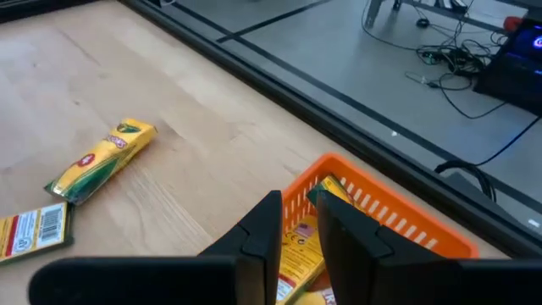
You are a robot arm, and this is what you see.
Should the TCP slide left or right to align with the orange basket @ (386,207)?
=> Right!
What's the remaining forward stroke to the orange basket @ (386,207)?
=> Around 2.8 in to go.
